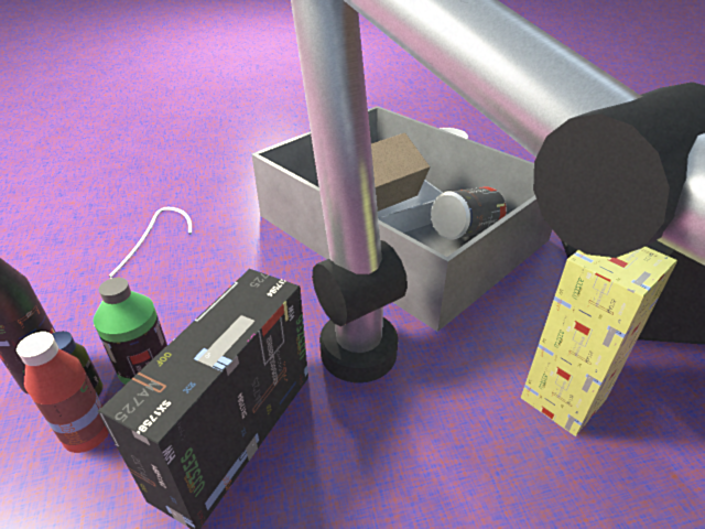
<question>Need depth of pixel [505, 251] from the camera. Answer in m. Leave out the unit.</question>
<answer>0.711</answer>
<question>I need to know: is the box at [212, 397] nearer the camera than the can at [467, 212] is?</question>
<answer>yes</answer>
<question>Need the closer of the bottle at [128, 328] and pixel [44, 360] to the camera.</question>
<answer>pixel [44, 360]</answer>
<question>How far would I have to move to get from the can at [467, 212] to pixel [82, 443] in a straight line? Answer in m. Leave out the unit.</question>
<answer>0.571</answer>
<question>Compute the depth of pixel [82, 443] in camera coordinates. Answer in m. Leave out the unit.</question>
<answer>0.523</answer>
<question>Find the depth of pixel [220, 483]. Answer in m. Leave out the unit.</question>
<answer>0.480</answer>
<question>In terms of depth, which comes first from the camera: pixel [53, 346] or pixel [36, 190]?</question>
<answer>pixel [53, 346]</answer>
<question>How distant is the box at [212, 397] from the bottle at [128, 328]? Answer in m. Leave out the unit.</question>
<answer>0.181</answer>
